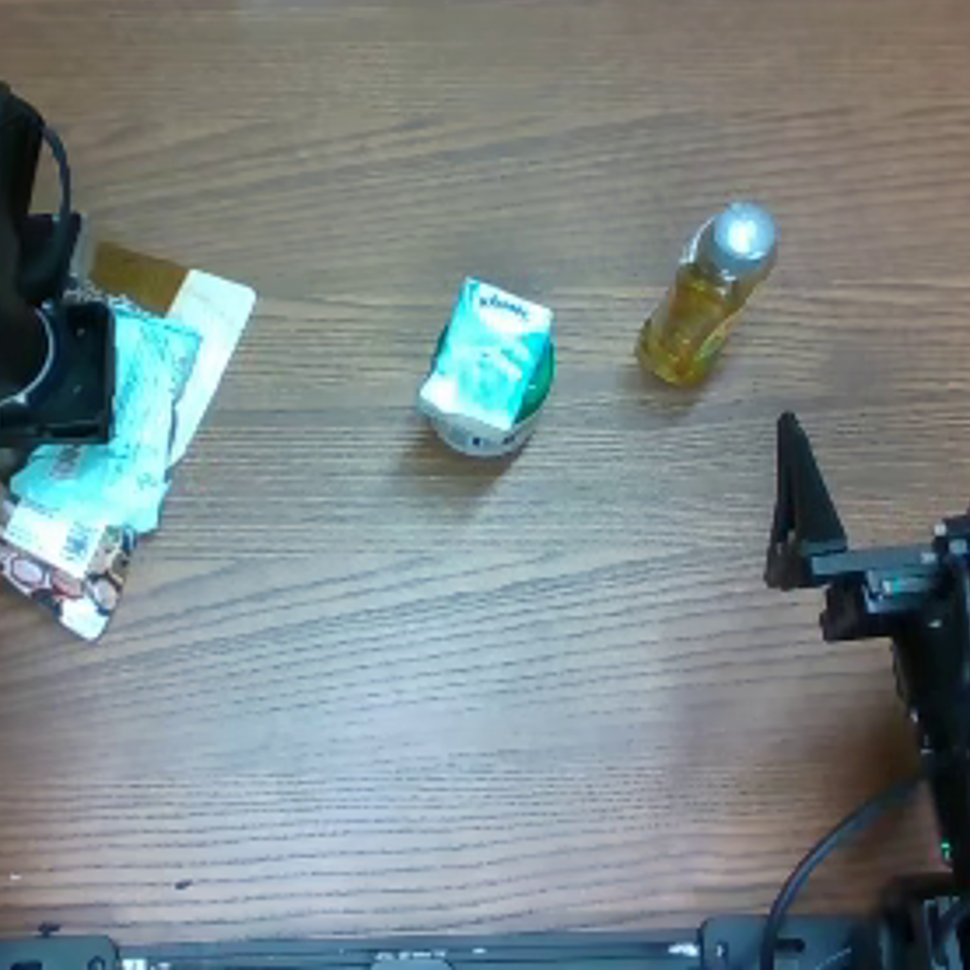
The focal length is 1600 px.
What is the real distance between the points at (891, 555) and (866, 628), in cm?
4.8
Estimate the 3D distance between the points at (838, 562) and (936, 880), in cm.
15.2
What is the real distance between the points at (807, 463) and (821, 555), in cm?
5.0
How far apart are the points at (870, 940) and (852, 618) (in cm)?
15.1
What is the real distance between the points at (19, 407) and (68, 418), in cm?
2.4
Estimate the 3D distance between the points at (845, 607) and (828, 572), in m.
0.016
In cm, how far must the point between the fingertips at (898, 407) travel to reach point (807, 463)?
6.2
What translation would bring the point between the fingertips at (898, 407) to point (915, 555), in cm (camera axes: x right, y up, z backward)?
-1.4, -6.1, 6.2
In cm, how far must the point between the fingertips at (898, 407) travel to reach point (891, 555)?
9.0
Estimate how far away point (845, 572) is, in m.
0.696
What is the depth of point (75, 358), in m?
0.800
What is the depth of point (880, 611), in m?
0.688
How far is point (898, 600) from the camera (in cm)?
68.3
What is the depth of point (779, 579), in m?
0.725
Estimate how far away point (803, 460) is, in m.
0.726
